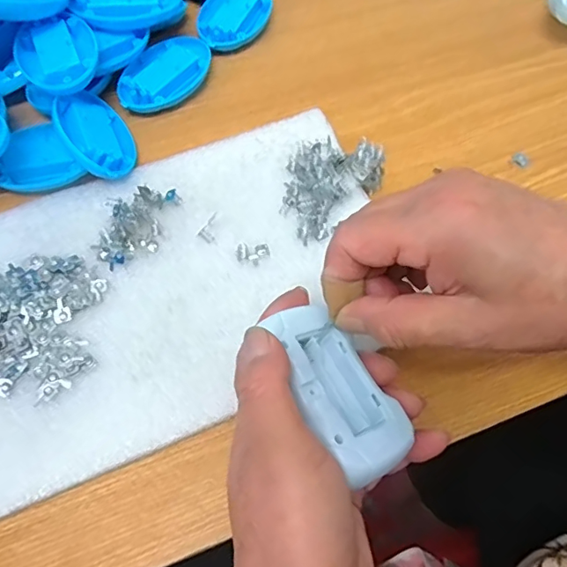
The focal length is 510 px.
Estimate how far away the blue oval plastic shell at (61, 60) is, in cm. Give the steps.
Opposite edges: (13, 53), (98, 53)
Actual size ≈ 5.9 cm
Apparent size = 98 - 13 = 85 px
Depth = focal length · actual size / apparent size = 510 · 5.9 / 85 = 35.4 cm
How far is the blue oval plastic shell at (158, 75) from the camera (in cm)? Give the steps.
Opposite edges: (123, 107), (206, 44)
Actual size ≈ 8.1 cm
Apparent size = √((206 - 123)² + (107 - 44)²) = 104 px
Depth = focal length · actual size / apparent size = 510 · 8.1 / 104 = 39.7 cm
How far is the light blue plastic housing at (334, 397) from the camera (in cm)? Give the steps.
Opposite edges: (281, 310), (392, 471)
Actual size ≈ 9.1 cm
Apparent size = √((392 - 281)² + (471 - 310)²) = 196 px
Depth = focal length · actual size / apparent size = 510 · 9.1 / 196 = 23.7 cm
